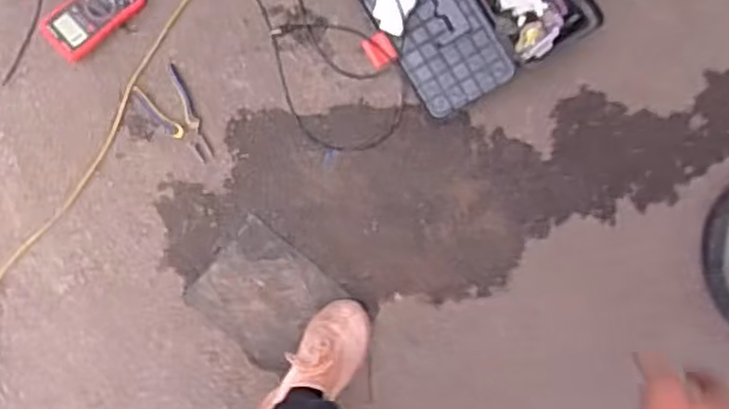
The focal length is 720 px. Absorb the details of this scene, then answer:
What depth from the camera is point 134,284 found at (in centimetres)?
128.8

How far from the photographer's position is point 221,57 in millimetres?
1311

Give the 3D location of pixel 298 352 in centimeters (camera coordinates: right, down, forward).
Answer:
(-12.0, 26.0, 129.4)

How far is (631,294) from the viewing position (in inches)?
58.65

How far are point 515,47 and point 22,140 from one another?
2.985 ft

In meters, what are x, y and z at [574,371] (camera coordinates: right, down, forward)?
(0.382, 0.305, 1.426)

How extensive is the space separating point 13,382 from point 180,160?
0.488m

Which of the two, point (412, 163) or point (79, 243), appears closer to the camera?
point (79, 243)

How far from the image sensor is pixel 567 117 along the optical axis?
1.443 metres

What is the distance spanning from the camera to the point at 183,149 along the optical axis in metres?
1.305

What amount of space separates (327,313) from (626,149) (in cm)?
67.1

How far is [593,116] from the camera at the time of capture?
4.792 feet

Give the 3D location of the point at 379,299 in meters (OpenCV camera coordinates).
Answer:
(0.024, 0.173, 1.370)

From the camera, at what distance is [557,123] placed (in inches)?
56.50

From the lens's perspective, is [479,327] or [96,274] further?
[479,327]

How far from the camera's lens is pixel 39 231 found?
1.257 metres

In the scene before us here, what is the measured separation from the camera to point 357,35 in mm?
1362

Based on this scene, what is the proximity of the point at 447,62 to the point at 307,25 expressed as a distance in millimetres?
272

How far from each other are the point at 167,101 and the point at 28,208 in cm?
31.7

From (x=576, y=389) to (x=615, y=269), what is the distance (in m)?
0.244

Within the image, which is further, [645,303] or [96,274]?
[645,303]
